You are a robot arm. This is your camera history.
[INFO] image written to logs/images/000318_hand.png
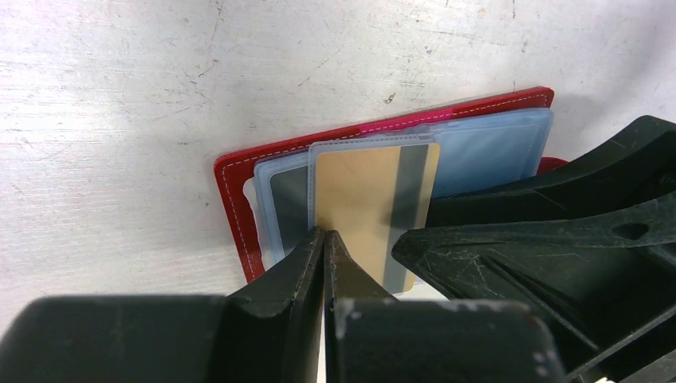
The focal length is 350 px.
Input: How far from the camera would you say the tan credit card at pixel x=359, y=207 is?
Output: 15.3cm
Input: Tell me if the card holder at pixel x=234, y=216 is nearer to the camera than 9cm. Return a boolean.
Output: false
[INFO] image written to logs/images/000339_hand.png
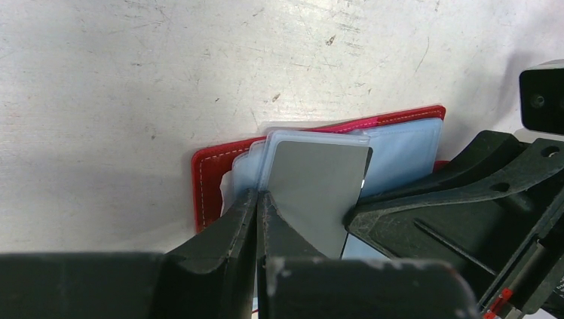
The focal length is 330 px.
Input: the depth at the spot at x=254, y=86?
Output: 13.1cm
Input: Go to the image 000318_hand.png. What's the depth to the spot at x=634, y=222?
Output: 11.2cm
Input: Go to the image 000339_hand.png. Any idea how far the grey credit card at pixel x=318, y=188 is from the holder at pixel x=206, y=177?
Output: 5.8cm
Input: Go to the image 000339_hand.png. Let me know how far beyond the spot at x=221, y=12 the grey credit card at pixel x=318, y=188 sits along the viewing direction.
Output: 5.4cm
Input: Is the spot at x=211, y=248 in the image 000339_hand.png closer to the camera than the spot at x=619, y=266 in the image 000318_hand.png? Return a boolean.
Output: true
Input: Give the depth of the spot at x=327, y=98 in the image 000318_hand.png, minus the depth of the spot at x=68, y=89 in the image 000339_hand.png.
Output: 3.1cm
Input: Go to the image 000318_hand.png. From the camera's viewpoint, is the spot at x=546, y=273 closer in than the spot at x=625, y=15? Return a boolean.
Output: true
